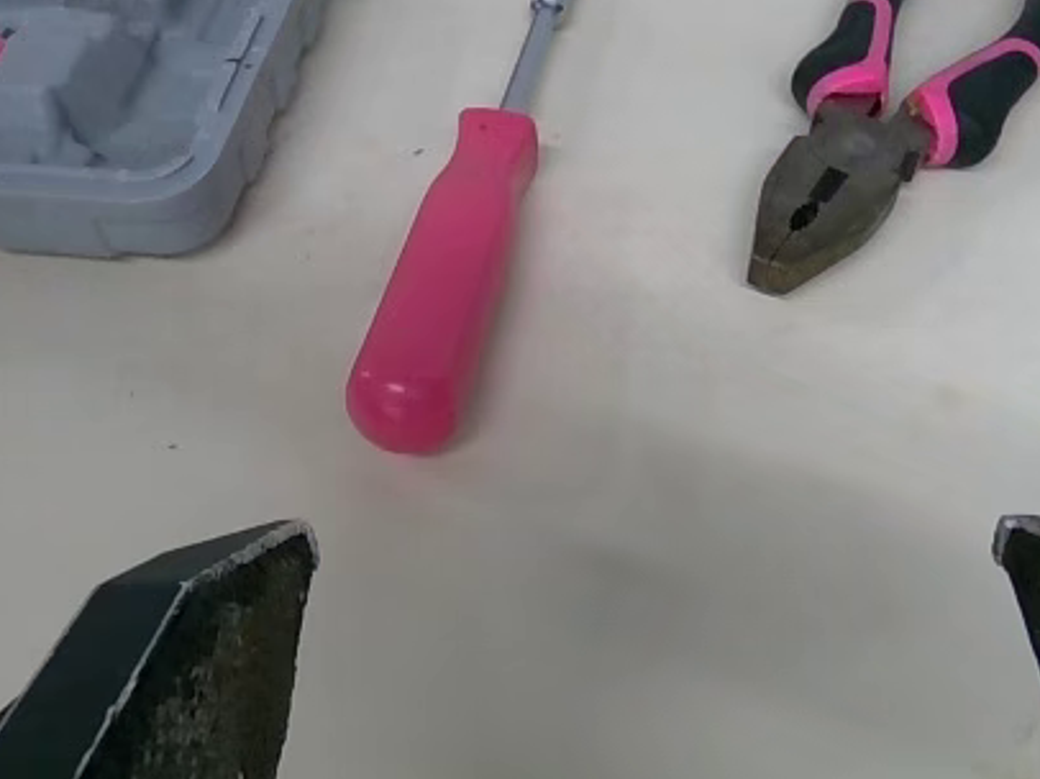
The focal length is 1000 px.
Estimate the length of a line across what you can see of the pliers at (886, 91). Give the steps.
True size ≈ 4.7 cm
Edges: (821, 47), (984, 158)
Apparent size = √((984 - 821)² + (158 - 47)²) = 197 px
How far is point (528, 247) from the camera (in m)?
0.224
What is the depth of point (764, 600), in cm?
17.6
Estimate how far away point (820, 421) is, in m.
0.196
